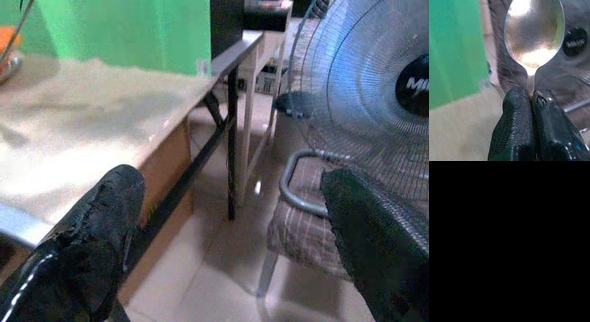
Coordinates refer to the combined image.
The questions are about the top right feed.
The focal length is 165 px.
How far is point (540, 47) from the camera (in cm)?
11.9
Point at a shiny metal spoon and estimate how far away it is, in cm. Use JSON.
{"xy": [534, 29], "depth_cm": 11.7}
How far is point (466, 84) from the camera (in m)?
0.291
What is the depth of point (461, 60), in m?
0.262
